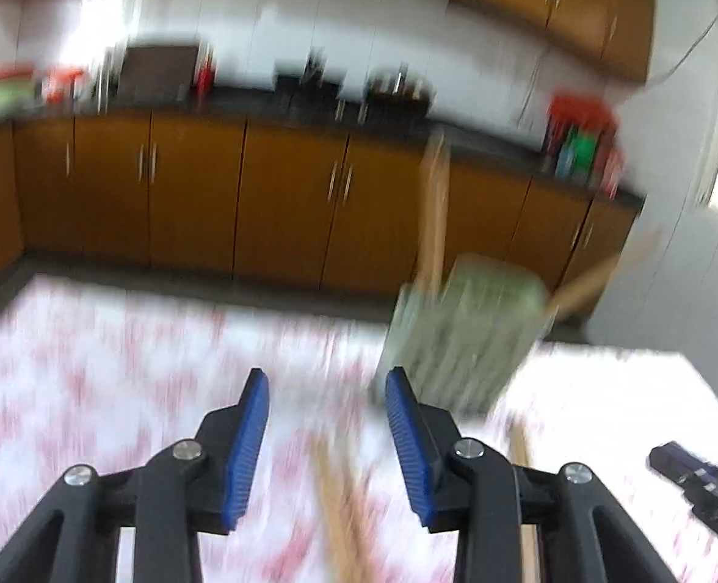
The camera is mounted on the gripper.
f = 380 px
From the lens, the pale green perforated utensil holder at (461,339) is about 0.27 m away.
From the viewpoint of this photo, the floral tablecloth at (86,409) is 0.24 m away.
A straight line from the floral tablecloth at (86,409) to the pale green perforated utensil holder at (461,339) would be 0.31 m long.
The z-distance from the camera to the point at (375,199) is 1.32 m.
The distance between the lens and the point at (216,267) is 1.39 m.
As far as I can tell, the point at (465,67) is 1.54 m from the camera.
